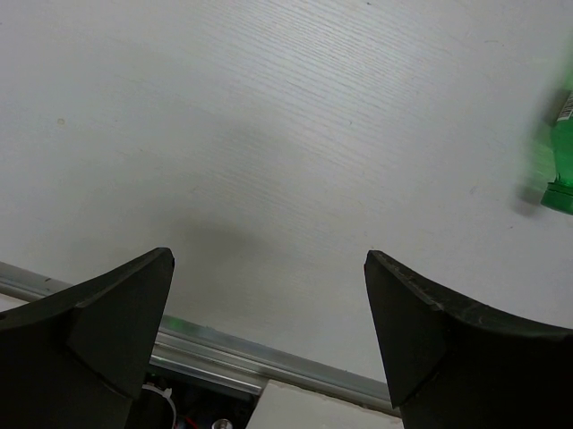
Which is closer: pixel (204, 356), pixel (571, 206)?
Pixel (571, 206) is nearer.
